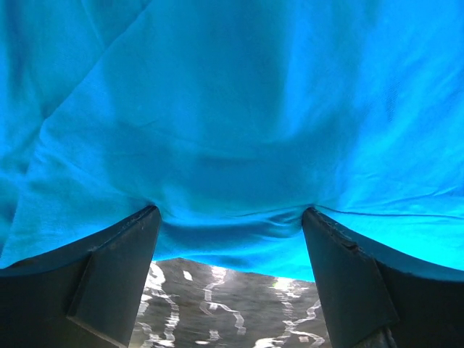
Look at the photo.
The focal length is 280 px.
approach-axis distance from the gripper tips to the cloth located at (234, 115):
14 mm.
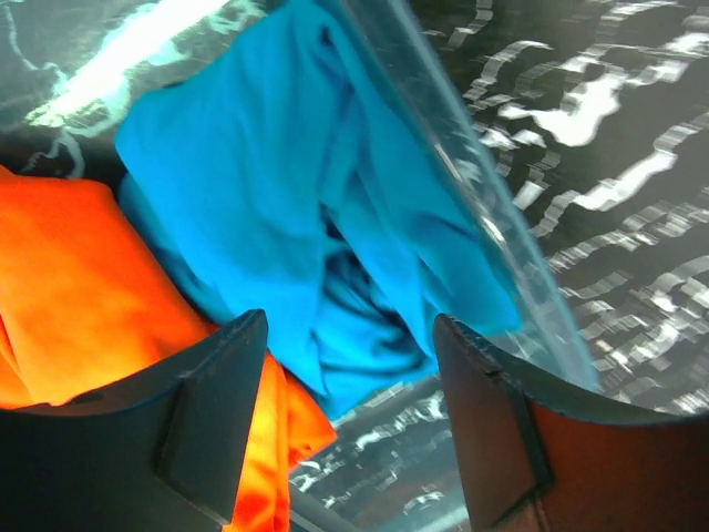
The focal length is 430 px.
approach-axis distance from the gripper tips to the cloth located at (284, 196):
36 mm.
